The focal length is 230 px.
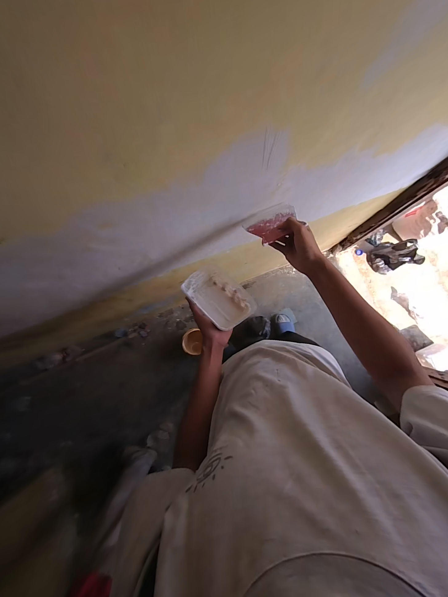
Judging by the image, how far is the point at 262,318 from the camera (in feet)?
4.712

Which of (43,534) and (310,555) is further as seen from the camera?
(43,534)

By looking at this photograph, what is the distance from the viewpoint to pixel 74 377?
60.20 inches

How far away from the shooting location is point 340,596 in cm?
12.7

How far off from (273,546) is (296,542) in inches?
0.64

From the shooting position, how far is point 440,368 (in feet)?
4.567

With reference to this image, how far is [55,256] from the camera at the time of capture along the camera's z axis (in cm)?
42.3

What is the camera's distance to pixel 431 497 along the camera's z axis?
175 millimetres

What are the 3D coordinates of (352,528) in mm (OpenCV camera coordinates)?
(90, 162, 159)

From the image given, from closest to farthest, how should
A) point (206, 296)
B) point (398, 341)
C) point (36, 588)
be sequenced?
1. point (398, 341)
2. point (206, 296)
3. point (36, 588)

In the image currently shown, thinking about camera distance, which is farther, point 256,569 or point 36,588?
point 36,588

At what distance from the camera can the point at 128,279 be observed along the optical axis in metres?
0.712

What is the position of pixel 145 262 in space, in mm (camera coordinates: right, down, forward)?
(-215, -100, 621)

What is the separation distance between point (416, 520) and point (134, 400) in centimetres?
158.4

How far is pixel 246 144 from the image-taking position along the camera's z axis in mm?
326

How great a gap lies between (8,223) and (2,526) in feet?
5.623

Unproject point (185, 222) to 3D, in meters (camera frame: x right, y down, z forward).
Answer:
(-0.084, -0.167, 0.496)

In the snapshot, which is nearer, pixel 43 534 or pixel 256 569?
pixel 256 569

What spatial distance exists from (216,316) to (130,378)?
119.7 cm

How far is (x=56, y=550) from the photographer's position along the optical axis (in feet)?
4.355

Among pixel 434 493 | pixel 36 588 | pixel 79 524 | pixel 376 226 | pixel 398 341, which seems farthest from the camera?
pixel 79 524

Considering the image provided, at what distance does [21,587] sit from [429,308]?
2.793 m

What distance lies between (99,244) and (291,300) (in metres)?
1.368
